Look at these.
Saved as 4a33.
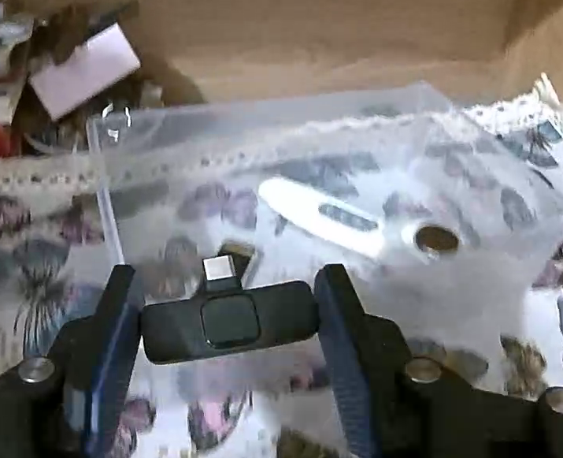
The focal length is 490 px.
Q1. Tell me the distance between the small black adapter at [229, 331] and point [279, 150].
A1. 11 in

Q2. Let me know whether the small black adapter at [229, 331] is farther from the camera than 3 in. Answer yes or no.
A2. yes

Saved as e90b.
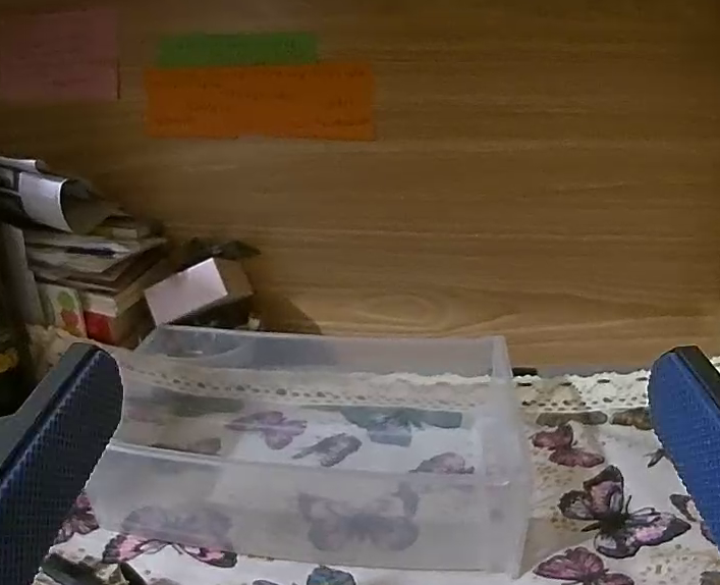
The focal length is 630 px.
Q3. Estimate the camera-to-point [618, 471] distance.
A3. 15 in

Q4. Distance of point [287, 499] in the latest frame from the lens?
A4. 12 in

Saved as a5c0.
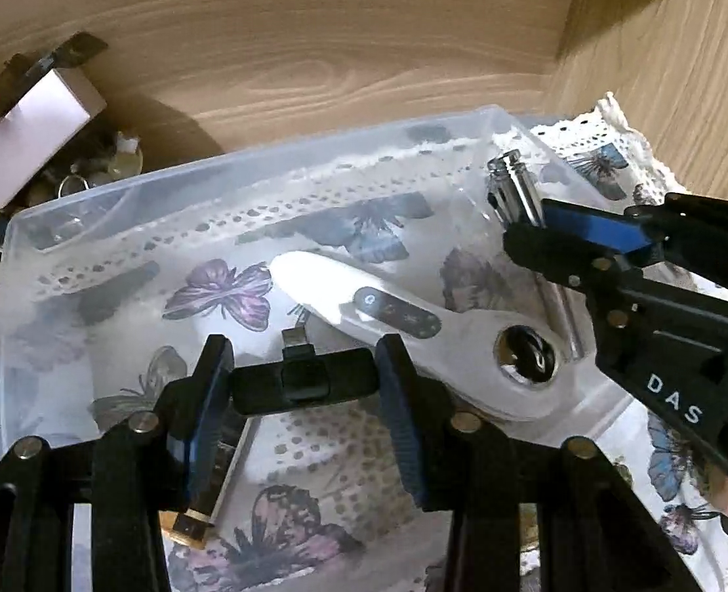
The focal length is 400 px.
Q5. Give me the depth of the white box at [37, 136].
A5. 5 in

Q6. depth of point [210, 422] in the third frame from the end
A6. 9 in

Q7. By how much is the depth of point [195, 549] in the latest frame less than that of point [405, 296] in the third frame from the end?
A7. 7 in

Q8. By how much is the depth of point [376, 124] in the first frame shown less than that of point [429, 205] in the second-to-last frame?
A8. 5 in

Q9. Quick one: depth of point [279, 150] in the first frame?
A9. 15 in

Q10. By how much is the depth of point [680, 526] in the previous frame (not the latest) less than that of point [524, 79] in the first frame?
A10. 6 in

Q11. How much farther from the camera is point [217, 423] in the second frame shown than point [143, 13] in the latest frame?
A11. 12 in

